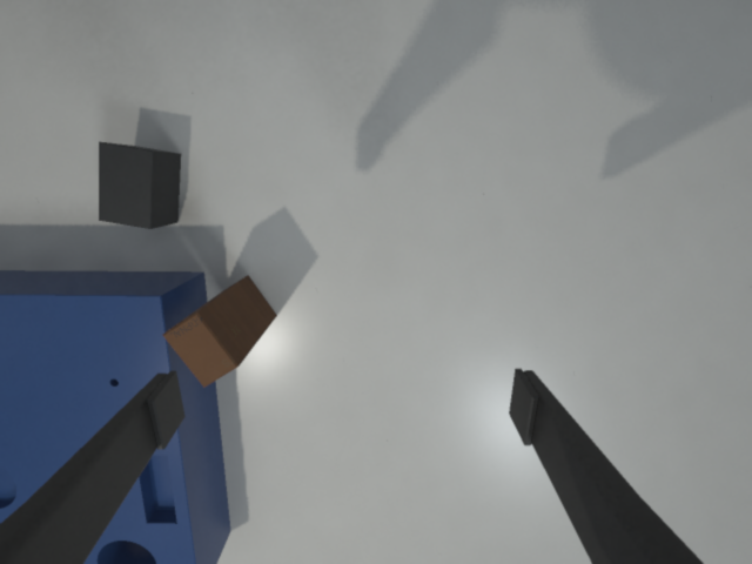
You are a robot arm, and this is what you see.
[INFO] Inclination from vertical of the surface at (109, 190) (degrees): 90
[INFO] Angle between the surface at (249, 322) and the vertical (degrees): 0
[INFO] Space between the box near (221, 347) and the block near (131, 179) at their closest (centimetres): 4.8
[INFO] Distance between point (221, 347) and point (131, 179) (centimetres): 10.2
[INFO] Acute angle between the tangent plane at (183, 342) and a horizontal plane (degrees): 0
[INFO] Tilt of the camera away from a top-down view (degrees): 14
